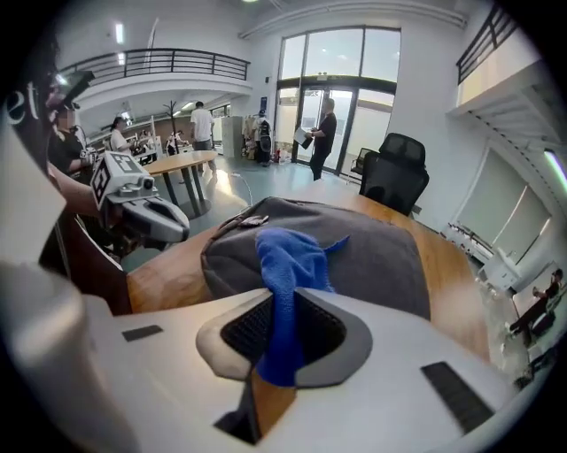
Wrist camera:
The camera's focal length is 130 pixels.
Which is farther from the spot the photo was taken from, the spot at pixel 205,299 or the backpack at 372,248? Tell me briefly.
The spot at pixel 205,299 is the farther one.
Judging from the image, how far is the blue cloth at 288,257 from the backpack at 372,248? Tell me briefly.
I'd say 0.12 m.
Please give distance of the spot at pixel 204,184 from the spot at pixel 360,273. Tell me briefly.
roughly 3.15 m
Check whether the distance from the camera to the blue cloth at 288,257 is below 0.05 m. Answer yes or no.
No
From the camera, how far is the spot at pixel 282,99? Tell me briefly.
It's roughly 3.58 m from the lens.
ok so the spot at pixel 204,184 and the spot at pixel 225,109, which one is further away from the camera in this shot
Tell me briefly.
I think the spot at pixel 225,109.
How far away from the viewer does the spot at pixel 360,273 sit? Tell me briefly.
Somewhere near 0.14 m.
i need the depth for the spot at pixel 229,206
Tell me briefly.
1.95 m from the camera.
